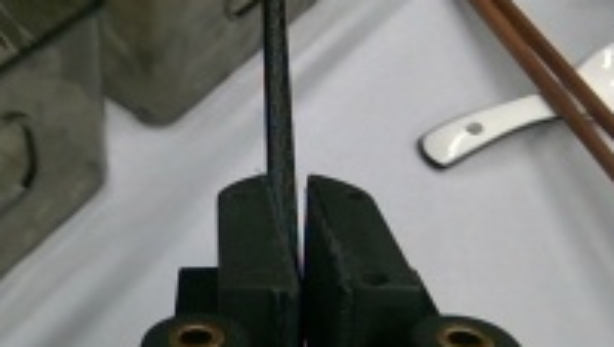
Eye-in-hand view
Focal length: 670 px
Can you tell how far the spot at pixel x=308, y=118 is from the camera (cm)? Approximately 26 cm.
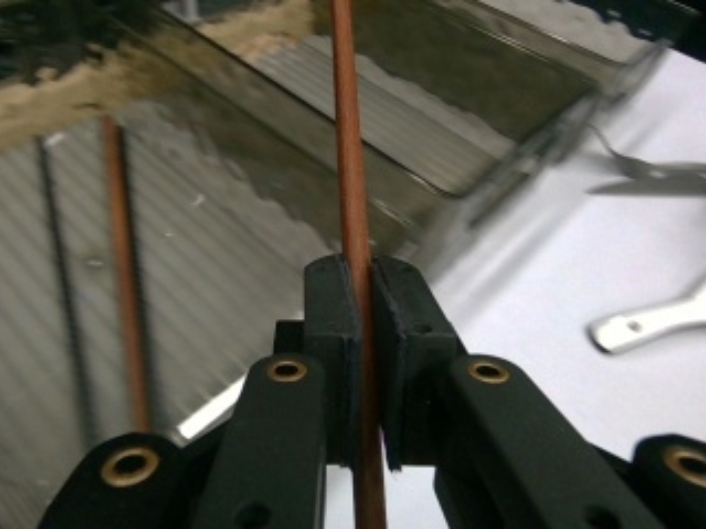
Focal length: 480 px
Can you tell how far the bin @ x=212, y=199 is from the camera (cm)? Approximately 27 cm.
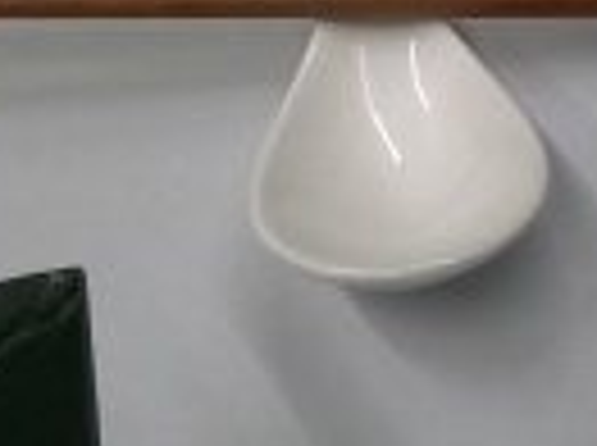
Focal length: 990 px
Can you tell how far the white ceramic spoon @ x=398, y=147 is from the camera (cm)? Approximately 15 cm.
